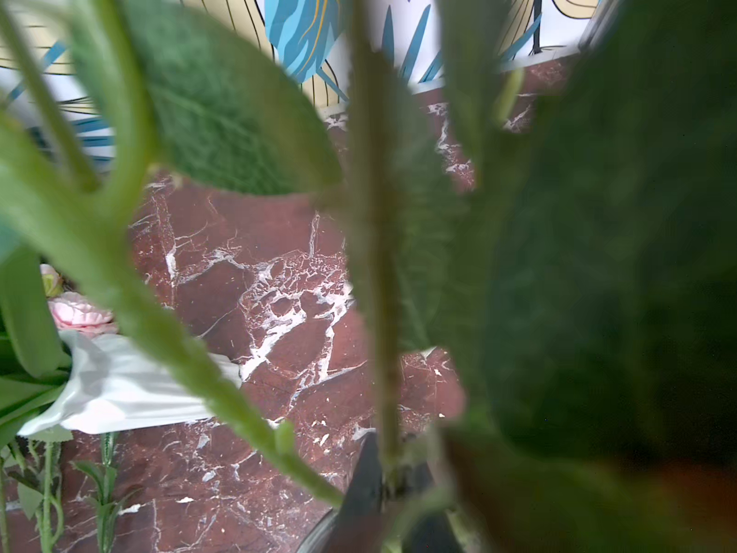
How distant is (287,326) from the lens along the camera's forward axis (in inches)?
14.64

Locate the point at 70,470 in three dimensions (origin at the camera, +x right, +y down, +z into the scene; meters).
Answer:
(-0.304, 0.185, 0.343)

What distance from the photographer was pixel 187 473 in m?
0.332

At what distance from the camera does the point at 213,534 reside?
31.3 cm

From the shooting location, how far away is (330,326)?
1.205 ft

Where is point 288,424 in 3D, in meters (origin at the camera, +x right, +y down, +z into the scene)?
(-0.083, 0.144, 0.334)

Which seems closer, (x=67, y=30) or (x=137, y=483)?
(x=67, y=30)

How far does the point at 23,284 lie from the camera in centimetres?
13.7

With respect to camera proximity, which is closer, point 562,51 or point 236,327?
point 236,327

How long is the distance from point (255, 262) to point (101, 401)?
8.65 inches

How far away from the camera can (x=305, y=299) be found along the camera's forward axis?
1.246ft

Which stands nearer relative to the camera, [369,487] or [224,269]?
[369,487]

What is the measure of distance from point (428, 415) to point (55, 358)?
0.951ft

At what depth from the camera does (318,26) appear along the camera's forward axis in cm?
40.1

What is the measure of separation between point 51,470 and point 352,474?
420 millimetres

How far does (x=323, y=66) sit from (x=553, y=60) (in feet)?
1.180

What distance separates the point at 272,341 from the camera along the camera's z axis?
368 mm

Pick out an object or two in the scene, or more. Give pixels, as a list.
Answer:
- stem (377, 288)
